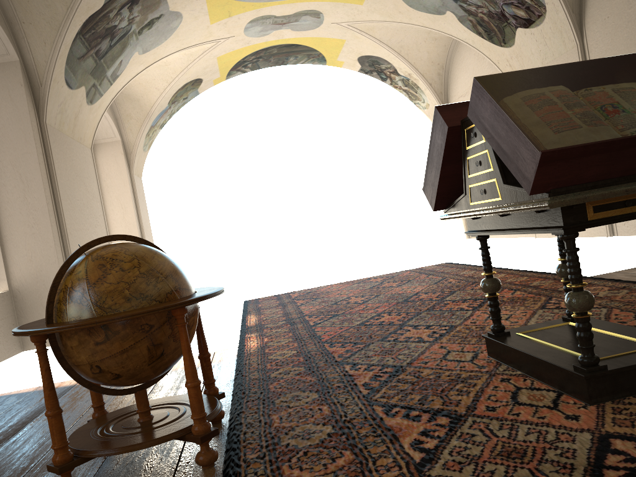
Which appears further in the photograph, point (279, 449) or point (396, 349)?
point (396, 349)

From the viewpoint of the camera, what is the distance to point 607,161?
282cm

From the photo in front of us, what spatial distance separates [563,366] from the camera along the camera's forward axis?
10.6ft

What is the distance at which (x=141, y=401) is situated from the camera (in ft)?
11.5

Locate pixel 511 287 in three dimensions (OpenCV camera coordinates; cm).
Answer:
(262, 51, 746)

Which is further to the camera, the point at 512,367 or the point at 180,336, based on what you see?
the point at 512,367

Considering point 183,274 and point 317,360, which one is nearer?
point 183,274

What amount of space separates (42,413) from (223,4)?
38.4ft

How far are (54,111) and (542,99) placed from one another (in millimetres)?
10355

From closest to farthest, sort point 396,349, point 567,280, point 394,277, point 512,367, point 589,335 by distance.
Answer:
point 589,335 → point 512,367 → point 567,280 → point 396,349 → point 394,277

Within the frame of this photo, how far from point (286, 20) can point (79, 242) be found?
917cm

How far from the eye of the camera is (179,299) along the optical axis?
3.23m

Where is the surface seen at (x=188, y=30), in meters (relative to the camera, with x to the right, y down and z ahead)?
(-3.39, -5.74, 14.40)

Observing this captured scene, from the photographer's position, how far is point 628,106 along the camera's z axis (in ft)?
9.68

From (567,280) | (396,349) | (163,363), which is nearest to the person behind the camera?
(163,363)

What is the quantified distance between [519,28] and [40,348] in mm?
13262

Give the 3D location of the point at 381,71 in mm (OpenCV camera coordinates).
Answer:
(2291, -6461, 20014)

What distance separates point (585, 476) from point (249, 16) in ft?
50.1

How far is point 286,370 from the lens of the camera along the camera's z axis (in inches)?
199

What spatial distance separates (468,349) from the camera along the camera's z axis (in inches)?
184

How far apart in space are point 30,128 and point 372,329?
25.1 ft

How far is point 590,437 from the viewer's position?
8.74 ft

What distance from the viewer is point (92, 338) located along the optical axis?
3081 millimetres
